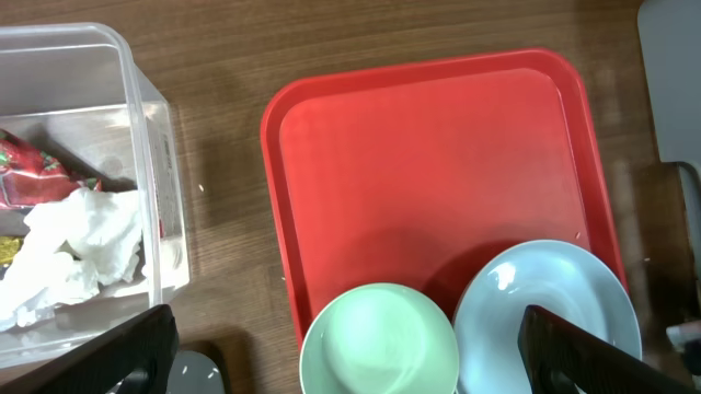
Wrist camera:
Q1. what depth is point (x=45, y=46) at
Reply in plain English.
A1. Around 20.4 cm.

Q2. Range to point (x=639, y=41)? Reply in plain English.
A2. Looks like 35.5 cm.

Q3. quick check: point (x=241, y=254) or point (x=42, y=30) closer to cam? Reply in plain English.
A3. point (x=42, y=30)

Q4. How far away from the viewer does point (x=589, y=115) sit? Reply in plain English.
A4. Looks like 32.5 cm.

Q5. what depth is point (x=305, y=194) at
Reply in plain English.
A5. 30.5 cm or so.

